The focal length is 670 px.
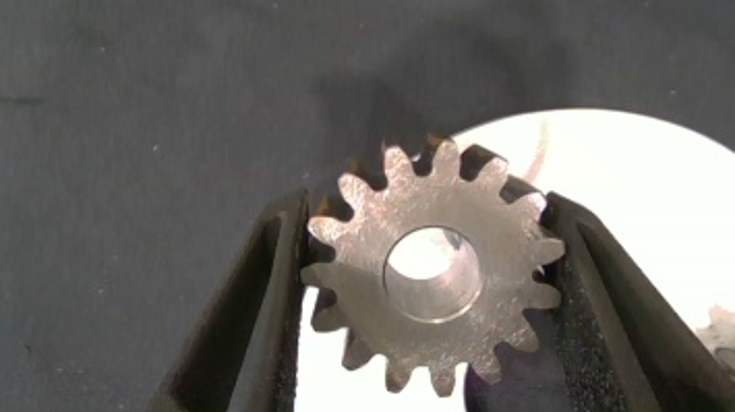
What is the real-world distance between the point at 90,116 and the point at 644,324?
137 millimetres

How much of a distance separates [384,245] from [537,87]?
0.078 meters

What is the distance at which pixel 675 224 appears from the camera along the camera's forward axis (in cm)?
16.2

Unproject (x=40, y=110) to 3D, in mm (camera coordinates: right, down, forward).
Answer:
(-81, -24, 168)

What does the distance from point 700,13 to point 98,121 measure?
0.148 metres

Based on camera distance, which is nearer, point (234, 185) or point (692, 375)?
point (692, 375)

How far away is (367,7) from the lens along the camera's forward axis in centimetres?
16.2

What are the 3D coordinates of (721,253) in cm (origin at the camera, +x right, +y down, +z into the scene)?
(8.6, 1.2, 16.2)

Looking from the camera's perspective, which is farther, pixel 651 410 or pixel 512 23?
pixel 512 23

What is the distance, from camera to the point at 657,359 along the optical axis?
3.48 inches

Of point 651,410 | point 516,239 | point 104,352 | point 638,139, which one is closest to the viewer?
point 651,410

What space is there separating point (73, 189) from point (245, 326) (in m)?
0.099

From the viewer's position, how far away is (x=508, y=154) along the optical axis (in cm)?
16.0

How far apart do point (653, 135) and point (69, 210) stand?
0.144 meters

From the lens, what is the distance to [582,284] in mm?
96

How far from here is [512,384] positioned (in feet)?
0.571

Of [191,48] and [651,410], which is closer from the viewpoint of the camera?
[651,410]

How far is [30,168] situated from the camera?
0.170 meters

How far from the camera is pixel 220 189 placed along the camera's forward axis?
0.555 feet

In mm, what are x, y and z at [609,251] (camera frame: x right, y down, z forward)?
(36, 7, 100)

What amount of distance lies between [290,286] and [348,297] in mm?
14

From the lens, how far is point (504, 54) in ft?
0.535

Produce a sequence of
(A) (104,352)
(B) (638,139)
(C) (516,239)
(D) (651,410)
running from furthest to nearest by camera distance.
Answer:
1. (A) (104,352)
2. (B) (638,139)
3. (C) (516,239)
4. (D) (651,410)
